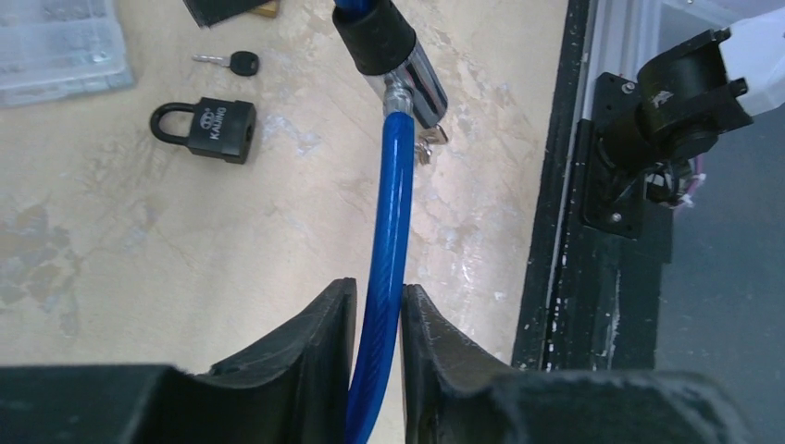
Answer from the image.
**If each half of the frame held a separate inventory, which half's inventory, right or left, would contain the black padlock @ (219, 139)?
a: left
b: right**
a

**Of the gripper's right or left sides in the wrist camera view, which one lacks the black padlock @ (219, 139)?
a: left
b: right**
b

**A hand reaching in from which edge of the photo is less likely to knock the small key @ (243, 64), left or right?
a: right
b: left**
a

